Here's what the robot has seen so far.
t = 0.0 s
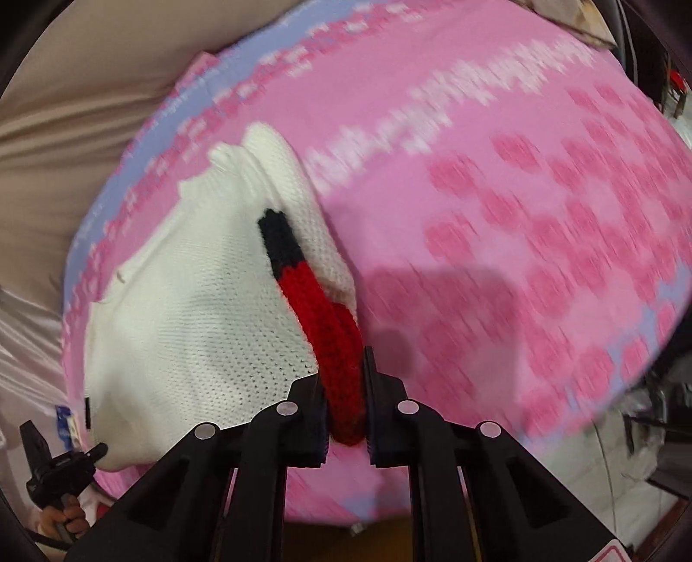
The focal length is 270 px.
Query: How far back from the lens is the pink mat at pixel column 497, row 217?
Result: The range from the camera to the pink mat at pixel column 497, row 217 is 16.0 cm.
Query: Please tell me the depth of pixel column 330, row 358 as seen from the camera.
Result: Pixel column 330, row 358 sits 9.7 cm from the camera.
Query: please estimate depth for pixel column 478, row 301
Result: From the look of it, pixel column 478, row 301 is 15.5 cm from the camera.
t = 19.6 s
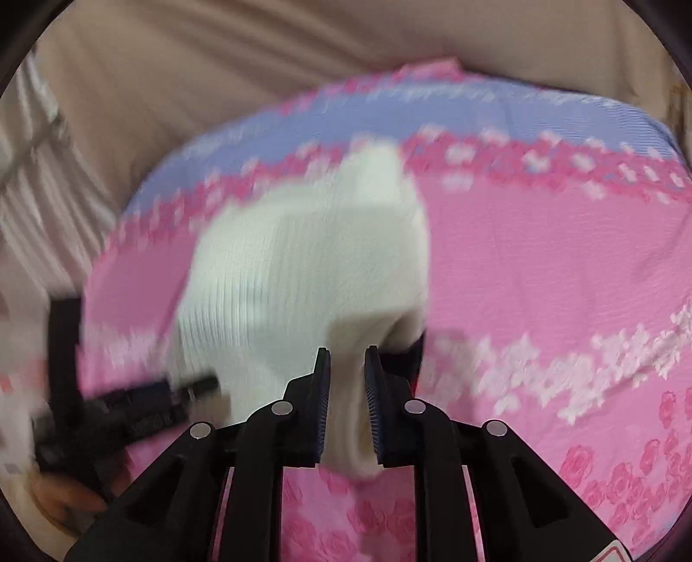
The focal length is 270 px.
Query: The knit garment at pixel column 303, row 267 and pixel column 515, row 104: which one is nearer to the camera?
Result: Comparing how far the knit garment at pixel column 303, row 267 and pixel column 515, row 104 are from the camera, the nearer is the knit garment at pixel column 303, row 267.
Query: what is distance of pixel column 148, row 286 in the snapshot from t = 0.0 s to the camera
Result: From the lens, pixel column 148, row 286 in the snapshot from t = 0.0 s is about 19.7 cm away.
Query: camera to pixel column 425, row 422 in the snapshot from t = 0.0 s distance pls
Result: Pixel column 425, row 422 in the snapshot from t = 0.0 s appears at a camera distance of 6.9 cm.
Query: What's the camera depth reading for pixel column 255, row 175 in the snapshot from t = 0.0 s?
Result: Pixel column 255, row 175 in the snapshot from t = 0.0 s has a depth from the camera of 17.4 cm.
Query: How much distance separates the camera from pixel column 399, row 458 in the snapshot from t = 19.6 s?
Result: Pixel column 399, row 458 in the snapshot from t = 19.6 s appears at a camera distance of 6.6 cm.
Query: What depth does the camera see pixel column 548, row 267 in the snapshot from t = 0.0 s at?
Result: The camera sees pixel column 548, row 267 in the snapshot from t = 0.0 s at a depth of 14.1 cm.
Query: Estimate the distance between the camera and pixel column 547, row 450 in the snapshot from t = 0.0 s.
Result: Relative to the camera, pixel column 547, row 450 in the snapshot from t = 0.0 s sits at a depth of 11.3 cm.
